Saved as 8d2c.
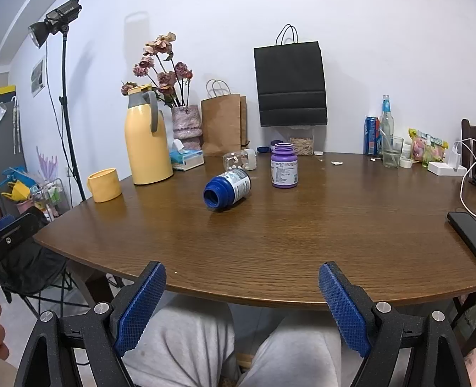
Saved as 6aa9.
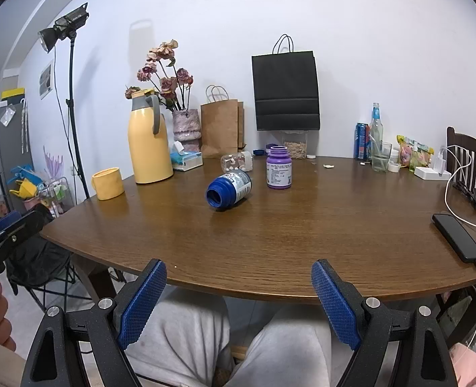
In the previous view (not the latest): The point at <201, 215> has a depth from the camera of 40.8 centimeters.
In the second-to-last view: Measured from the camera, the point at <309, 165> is 67.7 centimeters away.
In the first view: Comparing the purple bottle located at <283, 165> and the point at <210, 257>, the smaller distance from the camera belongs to the point at <210, 257>.
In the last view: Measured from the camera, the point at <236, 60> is 80.7 centimeters away.
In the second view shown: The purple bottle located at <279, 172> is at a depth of 48.5 centimeters.
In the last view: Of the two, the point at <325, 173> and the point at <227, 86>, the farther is the point at <227, 86>.
